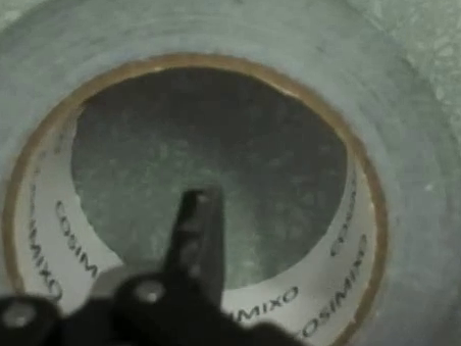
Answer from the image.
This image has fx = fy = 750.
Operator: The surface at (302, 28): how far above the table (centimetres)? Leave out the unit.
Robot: 5.1
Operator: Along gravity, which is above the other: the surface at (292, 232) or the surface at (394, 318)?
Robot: surface at (394, 318)
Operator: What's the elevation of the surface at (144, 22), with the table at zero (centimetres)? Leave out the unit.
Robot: 5.1
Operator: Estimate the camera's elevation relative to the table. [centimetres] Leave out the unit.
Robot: 19.7
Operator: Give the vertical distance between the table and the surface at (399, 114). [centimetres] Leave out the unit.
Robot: 5.1
